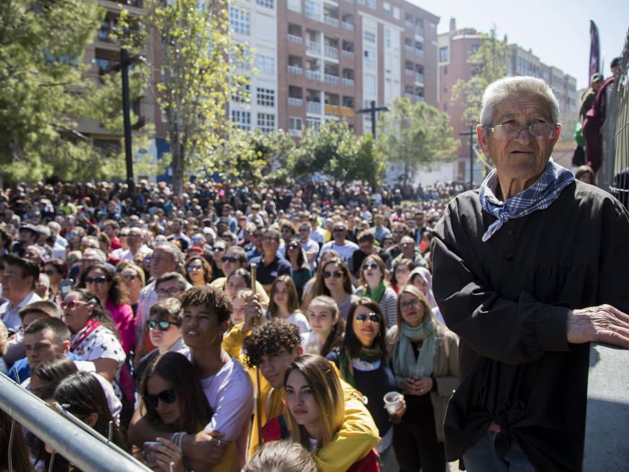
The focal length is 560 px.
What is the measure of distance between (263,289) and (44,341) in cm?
351

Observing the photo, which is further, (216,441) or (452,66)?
(452,66)

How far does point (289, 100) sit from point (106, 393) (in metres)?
48.2

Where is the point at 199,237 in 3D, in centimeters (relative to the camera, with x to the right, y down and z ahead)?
(-204, 3, 981)

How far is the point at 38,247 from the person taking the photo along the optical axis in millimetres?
8599

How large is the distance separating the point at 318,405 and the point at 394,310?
123 inches

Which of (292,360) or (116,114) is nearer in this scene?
(292,360)

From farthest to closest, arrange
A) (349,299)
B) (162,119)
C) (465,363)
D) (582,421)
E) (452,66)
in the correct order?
(452,66) > (162,119) > (349,299) > (465,363) > (582,421)

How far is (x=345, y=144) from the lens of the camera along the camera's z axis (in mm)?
36178

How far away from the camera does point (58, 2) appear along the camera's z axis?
13.6 m

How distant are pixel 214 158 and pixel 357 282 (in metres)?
14.9

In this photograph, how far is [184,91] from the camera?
759 inches

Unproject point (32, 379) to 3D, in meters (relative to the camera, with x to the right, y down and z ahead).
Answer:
(-1.68, 0.86, 3.30)

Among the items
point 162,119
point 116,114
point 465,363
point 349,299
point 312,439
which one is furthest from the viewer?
point 162,119

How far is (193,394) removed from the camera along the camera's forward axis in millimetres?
3321

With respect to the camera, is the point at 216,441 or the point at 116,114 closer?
the point at 216,441

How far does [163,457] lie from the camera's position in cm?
285

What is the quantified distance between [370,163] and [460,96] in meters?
44.4

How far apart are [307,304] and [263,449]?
12.3ft

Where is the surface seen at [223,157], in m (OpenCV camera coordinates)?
(-3.74, -3.22, 22.75)

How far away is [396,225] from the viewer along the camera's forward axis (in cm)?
1066

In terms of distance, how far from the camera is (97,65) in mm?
34992

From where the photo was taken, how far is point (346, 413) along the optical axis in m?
3.23
